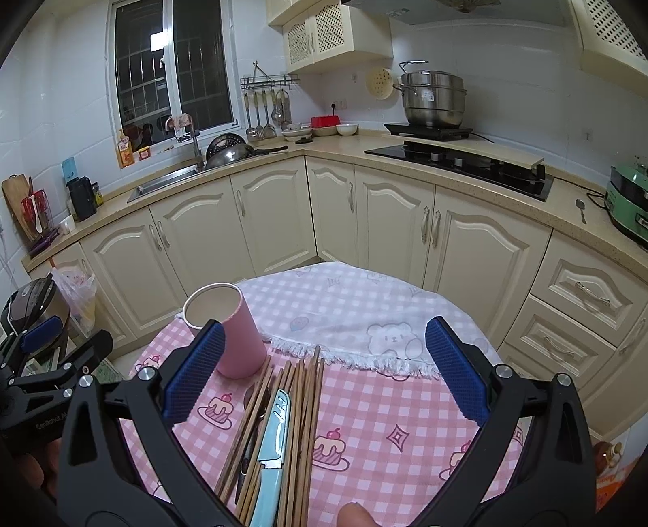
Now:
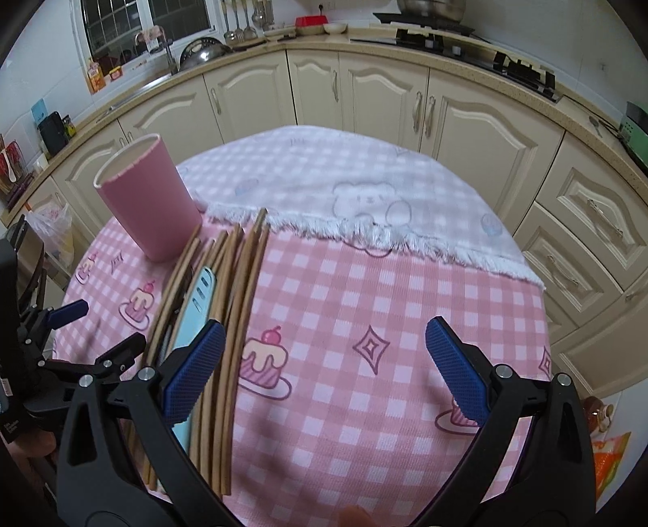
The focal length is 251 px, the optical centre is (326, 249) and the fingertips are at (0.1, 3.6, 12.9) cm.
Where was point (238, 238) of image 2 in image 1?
[302, 369]
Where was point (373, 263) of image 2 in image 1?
[397, 385]
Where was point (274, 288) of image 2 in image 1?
[333, 404]
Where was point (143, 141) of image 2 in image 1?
[224, 291]
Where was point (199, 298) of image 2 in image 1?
[279, 411]
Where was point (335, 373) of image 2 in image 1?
[376, 453]
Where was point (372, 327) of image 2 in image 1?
[398, 425]
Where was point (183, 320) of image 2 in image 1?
[267, 425]
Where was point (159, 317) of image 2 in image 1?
[246, 424]
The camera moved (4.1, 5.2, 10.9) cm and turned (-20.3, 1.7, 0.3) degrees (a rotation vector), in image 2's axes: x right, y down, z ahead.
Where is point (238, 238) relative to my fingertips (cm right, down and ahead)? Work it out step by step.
Match in image 1: (302, 369)
Lens distortion: small
Corrected for the turn = (302, 369) rotated by (20.3, -1.7, -0.3) degrees = (297, 272)
Parallax in x = 297 - 238 = 59 px
Pixels from centre = 297 - 326 = -29 px
Depth = (focal length * move right - pixels from centre * move ahead) / parallax = (251 * 4.1 - (-29) * 10.9) / 59 = (1029.1 - (-316.1)) / 59 = 1345.2 / 59 = 22.8 cm
Right of the camera ~ -8.4 cm
Down from the camera ~ -1.1 cm
From the fingertips = (right, down, depth) - fingertips = (-8.4, -1.1, 22.8) - (0.1, 3.6, 12.9) = (-8.5, -4.7, 9.9) cm
Between the fingers? no
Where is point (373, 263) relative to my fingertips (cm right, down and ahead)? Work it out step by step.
Match in image 1: (397, 385)
Lens distortion: too large to triangulate
Depth by eye ~ 20.4 cm
Right of the camera = (x - centre x) * depth / focal length = (373 - 326) * 20.4 / 251 = 3.8 cm
Down from the camera = (y - centre y) * depth / focal length = (263 - 249) * 20.4 / 251 = 1.1 cm
From the fingertips = (right, down, depth) - fingertips = (3.8, 1.1, 20.4) - (0.1, 3.6, 12.9) = (3.7, -2.5, 7.5) cm
Between the fingers? no
